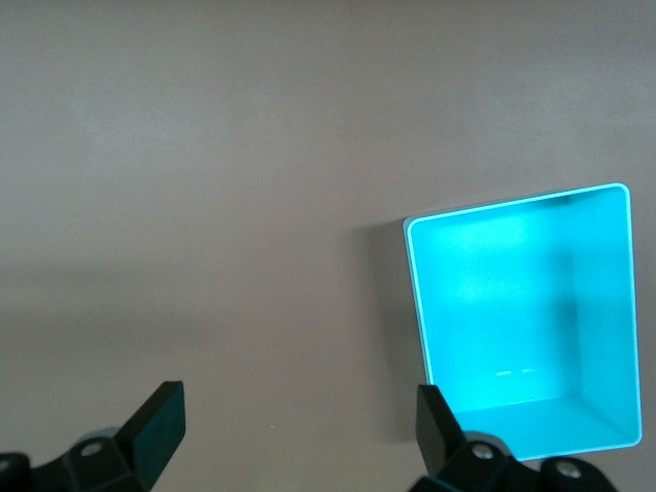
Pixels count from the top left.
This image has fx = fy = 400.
**I need the actual distance from the spot at (271, 273) to the box at (492, 309), not the on-screen one. Reply in plain English.**
Just about 0.314 m.

**From where this photo was taken, how far away is the spot at (130, 257)? Reply in plain English.**
It's 0.557 m away.

**If I'm looking through this camera, how far away is the box at (492, 309)? Reply in plain English.**
Somewhere near 0.555 m.

**I'd like the distance from the camera to the spot at (535, 64). Reply in plain English.**
Looks like 0.496 m.

